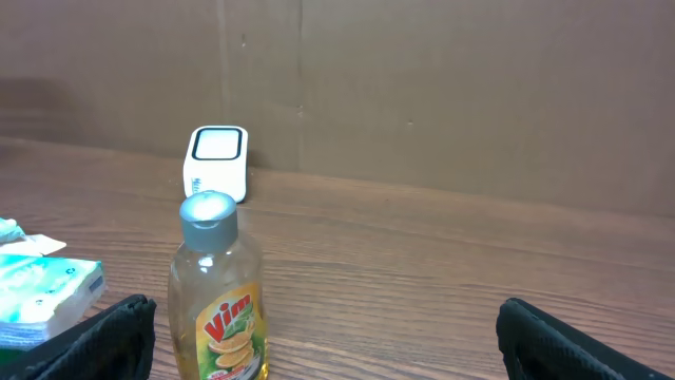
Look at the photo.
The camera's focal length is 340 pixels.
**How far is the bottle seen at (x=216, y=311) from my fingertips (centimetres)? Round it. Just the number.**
14

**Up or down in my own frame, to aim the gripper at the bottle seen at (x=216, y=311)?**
down

